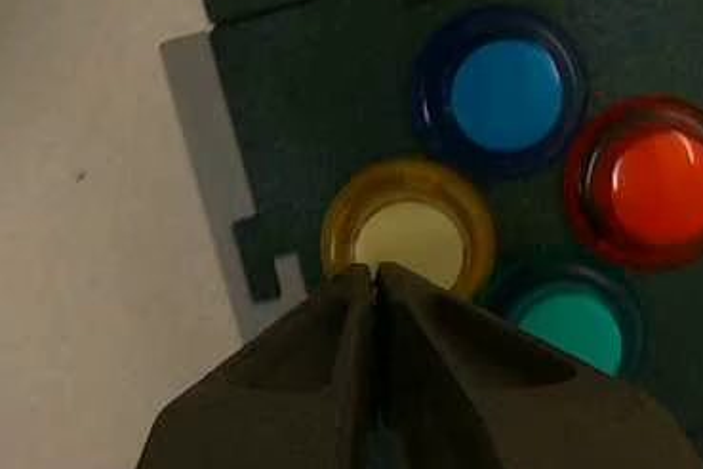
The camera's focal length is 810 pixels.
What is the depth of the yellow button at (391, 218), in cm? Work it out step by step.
True size ≈ 3.2 cm
Edge pixels: (329, 207), (496, 239)
Apparent size = √((496 − 329)² + (239 − 207)²) = 170 px
Distance from the camera = focal length × true size / apparent size = 810 × 3.2 / 170 = 15.2 cm
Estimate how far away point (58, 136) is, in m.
0.246
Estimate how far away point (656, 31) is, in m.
0.149
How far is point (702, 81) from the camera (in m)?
0.149
